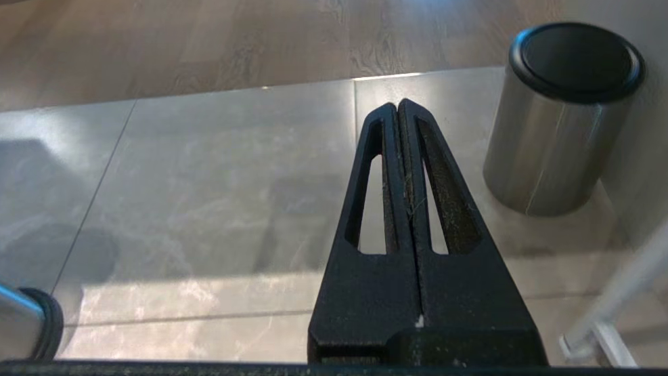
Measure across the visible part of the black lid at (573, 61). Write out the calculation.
True span ~ 19.7 cm
Endpoints: (510, 56), (643, 68)
Span in pixels = sqrt((643 - 510)**2 + (68 - 56)**2) = 134 px
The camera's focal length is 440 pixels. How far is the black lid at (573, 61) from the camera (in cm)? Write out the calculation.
Distance from the camera = focal length * true span / span in pixels = 440 * 19.7 / 134 = 64.7 cm
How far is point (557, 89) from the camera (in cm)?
64.5
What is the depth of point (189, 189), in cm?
94.1
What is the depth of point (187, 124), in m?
1.067
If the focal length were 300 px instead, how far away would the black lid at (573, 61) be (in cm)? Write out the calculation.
Distance from the camera = focal length * true span / span in pixels = 300 * 19.7 / 134 = 44.1 cm
